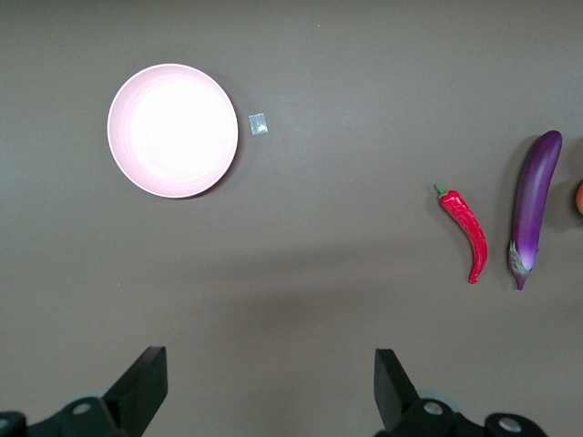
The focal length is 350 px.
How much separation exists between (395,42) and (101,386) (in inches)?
29.37

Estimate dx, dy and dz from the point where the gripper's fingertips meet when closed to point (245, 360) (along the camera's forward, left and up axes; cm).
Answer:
(43.4, 7.3, -17.3)

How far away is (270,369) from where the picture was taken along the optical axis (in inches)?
23.60

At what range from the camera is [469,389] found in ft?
1.971

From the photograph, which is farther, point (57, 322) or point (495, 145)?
point (57, 322)

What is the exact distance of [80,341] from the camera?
0.597 metres

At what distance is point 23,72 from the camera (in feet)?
1.780

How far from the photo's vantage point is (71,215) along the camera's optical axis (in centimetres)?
57.0

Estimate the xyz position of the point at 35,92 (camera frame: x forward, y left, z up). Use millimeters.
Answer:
(546, 404, 203)

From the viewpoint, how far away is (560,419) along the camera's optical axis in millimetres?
606

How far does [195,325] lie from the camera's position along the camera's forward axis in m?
0.591

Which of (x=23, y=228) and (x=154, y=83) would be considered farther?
(x=23, y=228)

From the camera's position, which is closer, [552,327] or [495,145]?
[495,145]

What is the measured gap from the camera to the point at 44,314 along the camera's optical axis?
1.942ft

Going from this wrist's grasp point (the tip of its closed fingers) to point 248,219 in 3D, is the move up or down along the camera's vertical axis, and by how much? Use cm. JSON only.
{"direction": "up", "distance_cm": 6.6}

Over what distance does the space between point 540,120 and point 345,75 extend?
0.312 meters

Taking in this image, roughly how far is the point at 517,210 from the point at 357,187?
0.252 meters

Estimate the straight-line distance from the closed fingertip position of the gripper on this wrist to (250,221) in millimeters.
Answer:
413

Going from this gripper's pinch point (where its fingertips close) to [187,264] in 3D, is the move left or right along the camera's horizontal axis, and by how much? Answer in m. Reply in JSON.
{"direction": "left", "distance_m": 0.165}

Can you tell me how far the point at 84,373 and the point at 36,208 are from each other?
0.956 ft

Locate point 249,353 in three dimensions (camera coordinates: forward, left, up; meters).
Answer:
(0.596, 0.077, -0.222)

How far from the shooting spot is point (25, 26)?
1.753ft

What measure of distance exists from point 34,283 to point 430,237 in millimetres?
660

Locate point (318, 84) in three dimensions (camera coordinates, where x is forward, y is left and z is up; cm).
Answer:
(54.1, -3.7, 21.2)

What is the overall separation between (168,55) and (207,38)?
0.064 m
